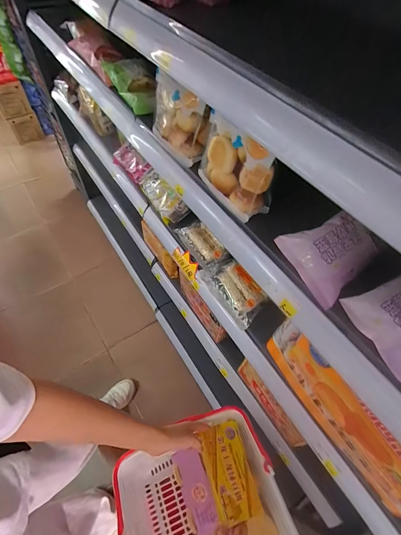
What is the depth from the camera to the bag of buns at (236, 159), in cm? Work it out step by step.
Edges: (212, 109), (246, 222)
Real size parallel to the image plane ≈ 18.8 cm
Apparent size = √((246 − 212)² + (222 − 109)²) = 118 px
Focal length ≈ 280 px
Depth = focal length × real size / apparent size = 280 × 18.8 / 118 = 44.6 cm
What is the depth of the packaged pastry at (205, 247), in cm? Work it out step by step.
Edges: (187, 226), (218, 264)
Real size parallel to the image plane ≈ 12.6 cm
Apparent size = √((218 − 187)² + (264 − 226)²) = 49 px
Depth = focal length × real size / apparent size = 280 × 12.6 / 49 = 72.0 cm
